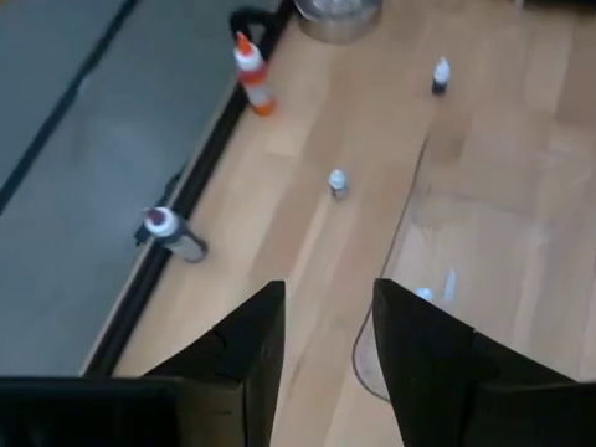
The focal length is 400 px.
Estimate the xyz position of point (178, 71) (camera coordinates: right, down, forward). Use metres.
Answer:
(-0.537, -0.681, 1.797)

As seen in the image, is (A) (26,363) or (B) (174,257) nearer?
(B) (174,257)

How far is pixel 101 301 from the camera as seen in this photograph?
1390 mm

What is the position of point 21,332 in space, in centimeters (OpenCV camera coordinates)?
(-95.9, 37.7, 137.5)

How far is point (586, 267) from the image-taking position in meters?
0.420

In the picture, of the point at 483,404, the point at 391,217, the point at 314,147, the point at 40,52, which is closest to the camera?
the point at 483,404

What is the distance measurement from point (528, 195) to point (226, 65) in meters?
1.586

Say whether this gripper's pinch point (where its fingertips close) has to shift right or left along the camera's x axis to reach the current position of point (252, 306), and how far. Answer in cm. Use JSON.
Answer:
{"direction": "left", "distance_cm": 1.9}

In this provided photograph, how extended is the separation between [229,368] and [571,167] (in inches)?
20.78

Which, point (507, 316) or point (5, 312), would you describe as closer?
point (507, 316)

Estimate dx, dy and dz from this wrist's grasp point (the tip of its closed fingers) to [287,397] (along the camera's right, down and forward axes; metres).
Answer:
(-0.021, 0.158, 0.298)

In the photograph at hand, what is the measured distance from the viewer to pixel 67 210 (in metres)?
1.565

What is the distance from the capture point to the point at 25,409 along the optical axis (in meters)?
0.035

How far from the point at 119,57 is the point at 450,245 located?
1.930m

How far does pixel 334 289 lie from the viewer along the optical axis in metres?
0.443

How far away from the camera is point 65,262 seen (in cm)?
147.3

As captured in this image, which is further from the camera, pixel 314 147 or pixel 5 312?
pixel 5 312

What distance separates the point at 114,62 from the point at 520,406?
7.116 ft

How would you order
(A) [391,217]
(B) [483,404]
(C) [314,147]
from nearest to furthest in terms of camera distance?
(B) [483,404], (A) [391,217], (C) [314,147]

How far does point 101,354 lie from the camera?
431 mm

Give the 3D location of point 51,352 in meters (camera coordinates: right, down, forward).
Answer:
(-0.830, 0.433, 1.335)

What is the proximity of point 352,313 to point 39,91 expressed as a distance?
204.3 centimetres

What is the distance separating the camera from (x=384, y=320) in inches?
3.75

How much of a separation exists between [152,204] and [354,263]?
1.257 m

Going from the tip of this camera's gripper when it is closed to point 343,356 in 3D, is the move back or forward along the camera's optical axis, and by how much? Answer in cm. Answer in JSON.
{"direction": "forward", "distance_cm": 30.7}

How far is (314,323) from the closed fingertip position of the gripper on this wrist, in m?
0.334

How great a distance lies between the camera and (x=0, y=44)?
80.35 inches
